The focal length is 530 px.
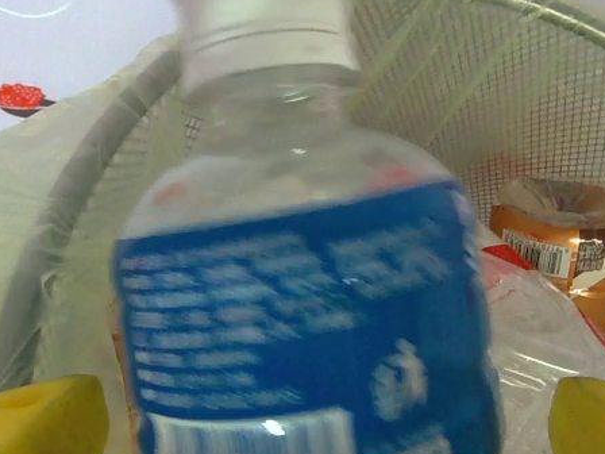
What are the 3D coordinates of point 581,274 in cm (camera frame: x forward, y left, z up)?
(20.3, -10.9, -1.9)

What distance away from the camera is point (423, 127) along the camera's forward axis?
9.20 inches

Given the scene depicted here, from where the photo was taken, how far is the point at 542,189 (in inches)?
8.80

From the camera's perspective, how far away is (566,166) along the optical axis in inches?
9.05

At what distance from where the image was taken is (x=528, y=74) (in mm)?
210

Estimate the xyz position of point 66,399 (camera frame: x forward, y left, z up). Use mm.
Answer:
(88, 38, -28)

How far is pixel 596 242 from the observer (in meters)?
0.201

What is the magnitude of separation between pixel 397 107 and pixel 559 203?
0.078 meters

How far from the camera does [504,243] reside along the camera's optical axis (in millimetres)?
213

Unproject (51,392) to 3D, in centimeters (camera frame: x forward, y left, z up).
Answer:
(8.7, 4.0, -2.6)

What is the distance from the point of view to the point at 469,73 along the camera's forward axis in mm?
211

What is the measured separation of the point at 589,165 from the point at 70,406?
22.0 centimetres

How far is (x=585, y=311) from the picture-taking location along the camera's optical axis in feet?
0.688

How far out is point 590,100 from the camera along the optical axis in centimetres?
20.9

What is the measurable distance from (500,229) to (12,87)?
27.6 cm
